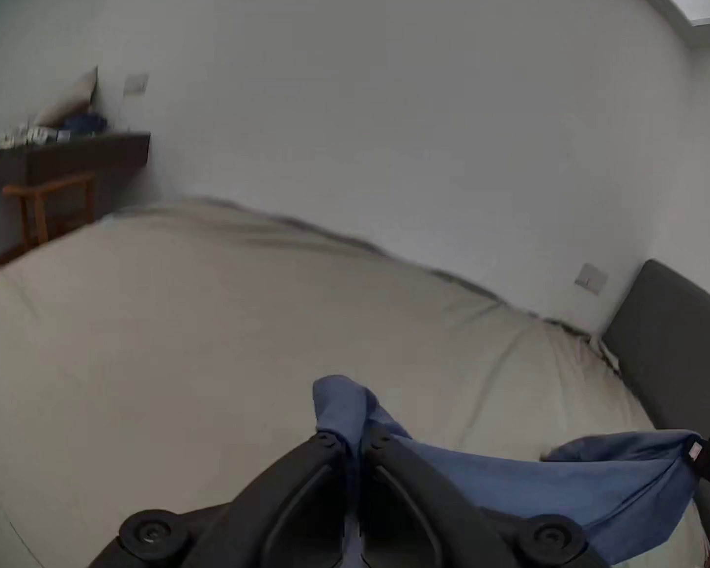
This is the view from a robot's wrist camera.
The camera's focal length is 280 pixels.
Q1. whether the point at (489, 144) is farther from the viewer than the point at (196, 317)
(Y/N)
A1. Y.

Q2. Between the point at (306, 409) and the point at (236, 302), which is nearer the lens?
A2. The point at (306, 409), I think.

Q3. What's farther from the viewpoint: the point at (577, 206) or the point at (306, 356)?
A3. Farther: the point at (577, 206)

Q4. Distance of the point at (196, 317) relative to the point at (220, 449)? No need to be exact.
A4. Best guess: 243 mm.

Q5. If you stretched a string from the point at (236, 302) straight to the point at (489, 144), how long would it be? No need to be exact.
A5. About 917 mm, straight-line.

Q6. Camera-to-point at (220, 449) range? No need to be exact.
A6. 241 mm, roughly.

